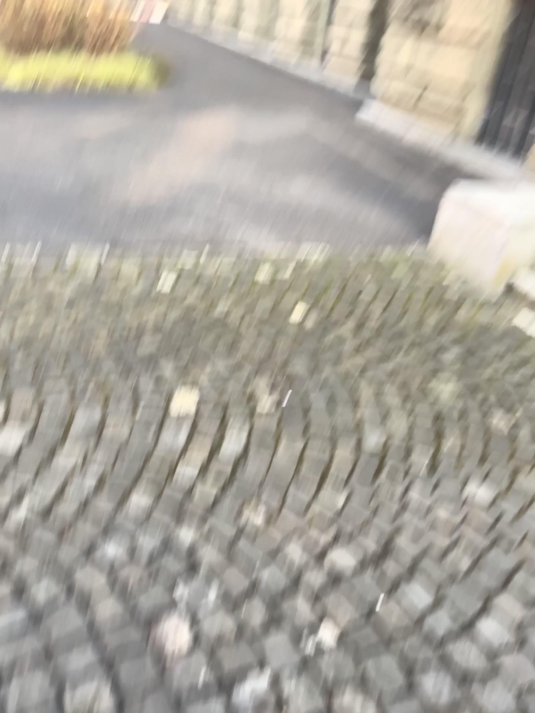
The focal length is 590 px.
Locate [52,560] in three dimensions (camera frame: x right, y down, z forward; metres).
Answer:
(-0.54, 0.53, 1.49)

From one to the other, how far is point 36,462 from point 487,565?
132 cm

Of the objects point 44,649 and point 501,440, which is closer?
point 44,649

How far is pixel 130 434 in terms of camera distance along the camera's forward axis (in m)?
1.91

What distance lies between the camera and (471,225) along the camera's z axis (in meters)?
3.29

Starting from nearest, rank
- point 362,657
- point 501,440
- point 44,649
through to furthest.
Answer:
point 44,649, point 362,657, point 501,440

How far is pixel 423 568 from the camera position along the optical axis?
1.64 m

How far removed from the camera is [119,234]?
4180 millimetres

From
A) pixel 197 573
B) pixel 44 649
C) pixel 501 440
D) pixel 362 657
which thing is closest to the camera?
pixel 44 649

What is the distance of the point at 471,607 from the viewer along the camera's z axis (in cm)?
155

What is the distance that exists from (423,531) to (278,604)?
0.51m

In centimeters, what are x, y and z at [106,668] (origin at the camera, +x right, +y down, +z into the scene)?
(-35, 69, 128)

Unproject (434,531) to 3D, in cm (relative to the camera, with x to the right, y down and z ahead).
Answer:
(49, 54, 174)

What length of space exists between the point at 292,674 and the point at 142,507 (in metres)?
0.62

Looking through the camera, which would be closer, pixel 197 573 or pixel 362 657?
pixel 362 657

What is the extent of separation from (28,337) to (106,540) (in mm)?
1085

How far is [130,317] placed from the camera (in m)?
2.56

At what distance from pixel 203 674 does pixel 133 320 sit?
1.59m

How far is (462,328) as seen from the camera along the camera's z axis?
2748 millimetres

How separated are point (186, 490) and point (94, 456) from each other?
0.32 metres

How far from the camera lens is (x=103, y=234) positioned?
13.5ft

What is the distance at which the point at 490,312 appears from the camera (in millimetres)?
2775
